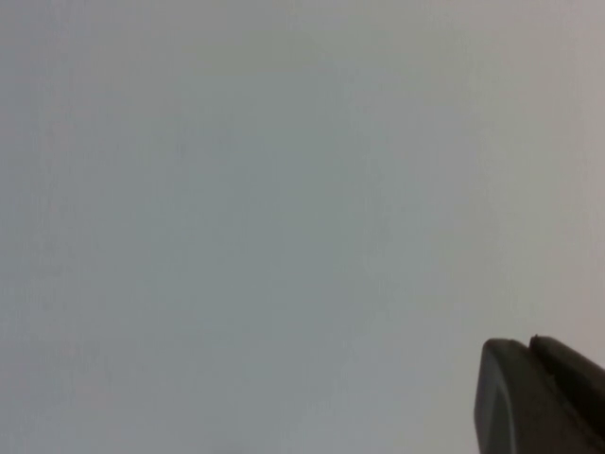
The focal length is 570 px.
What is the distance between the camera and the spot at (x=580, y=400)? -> In this image, the depth of the spot at (x=580, y=400) is roughly 90mm.
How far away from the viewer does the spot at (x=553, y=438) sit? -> The camera sees the spot at (x=553, y=438) at a depth of 77mm.
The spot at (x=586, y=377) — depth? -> The range from the camera to the spot at (x=586, y=377) is 95mm.
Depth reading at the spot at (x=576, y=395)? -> As far as I can tell, the spot at (x=576, y=395) is 91mm from the camera.
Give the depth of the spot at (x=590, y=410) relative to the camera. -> The spot at (x=590, y=410) appears at a camera distance of 88mm.
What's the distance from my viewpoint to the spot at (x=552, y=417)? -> The spot at (x=552, y=417) lies at roughly 82mm from the camera.
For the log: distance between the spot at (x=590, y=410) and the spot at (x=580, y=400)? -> A string stretched from the spot at (x=590, y=410) to the spot at (x=580, y=400) would measure 2mm.
